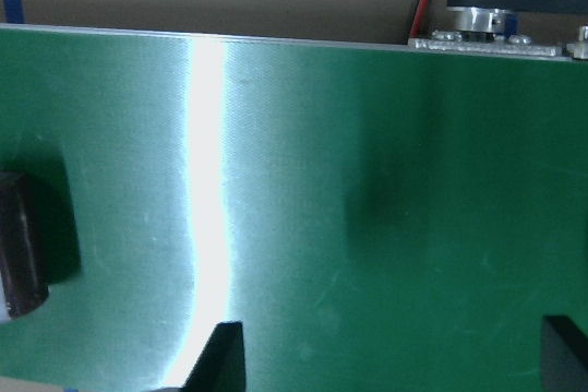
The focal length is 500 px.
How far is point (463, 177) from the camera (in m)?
0.173
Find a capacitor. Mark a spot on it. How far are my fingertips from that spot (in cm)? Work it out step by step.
Where the fingertips would meet: pixel (389, 330), depth ≈ 16.0 cm
Capacitor: pixel (22, 242), depth ≈ 18.7 cm
Ahead = object depth − fingertip depth = 18.7 − 16.0 = 2.7 cm
Right of the fingertips ≈ -13.5 cm
Down from the fingertips ≈ -2.2 cm
Straight-line distance = √(ahead² + right² + down²) = √(2.7² + (-13.5)² + (-2.2)²) = 13.9 cm
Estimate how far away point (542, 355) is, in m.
0.141
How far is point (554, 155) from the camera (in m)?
0.166
